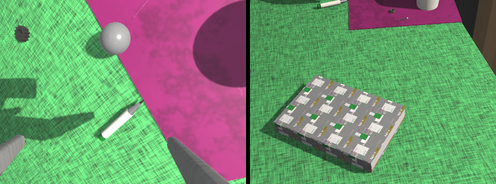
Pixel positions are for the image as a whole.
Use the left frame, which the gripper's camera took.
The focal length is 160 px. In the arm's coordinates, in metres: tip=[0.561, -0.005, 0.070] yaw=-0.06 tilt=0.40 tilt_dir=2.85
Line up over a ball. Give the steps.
Ball: pixel (114, 38)
Going straight down, the gripper lands at: (132, 108)
Offset right in the image: about -0.017 m
Offset up in the image: about 0.089 m
Image right, in the arm's axes = (cos(yaw), sin(yaw)) = (cos(-0.06), sin(-0.06)) = (0.998, -0.060)
Image up, in the arm's axes = (-sin(yaw), cos(yaw)) = (0.060, 0.998)
Move = offset right * image right + offset up * image up = -0.017 * (0.998, -0.060) + 0.089 * (0.060, 0.998) = (-0.012, 0.090) m
Target = tip + move = (0.561, -0.005) + (-0.012, 0.090) = (0.549, 0.085) m
Distance to move = sqrt((-0.012)^2 + 0.090^2) = 0.091 m
Lined up to begin with (within 0.02 m)? 0.091 >= 0.02, so no
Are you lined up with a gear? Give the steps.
Gear: pixel (20, 33)
Going straight down, the gripper lands at: (132, 108)
Offset right in the image: about -0.220 m
Offset up in the image: about 0.118 m
Image right, in the arm's axes = (cos(yaw), sin(yaw)) = (cos(-0.06), sin(-0.06)) = (0.998, -0.060)
Image up, in the arm's axes = (-sin(yaw), cos(yaw)) = (0.060, 0.998)
Move = offset right * image right + offset up * image up = -0.220 * (0.998, -0.060) + 0.118 * (0.060, 0.998) = (-0.212, 0.131) m
Target = tip + move = (0.561, -0.005) + (-0.212, 0.131) = (0.349, 0.126) m
Distance to move = sqrt((-0.212)^2 + 0.131^2) = 0.249 m
Lined up (within 0.02 m)? 0.249 >= 0.02, so no
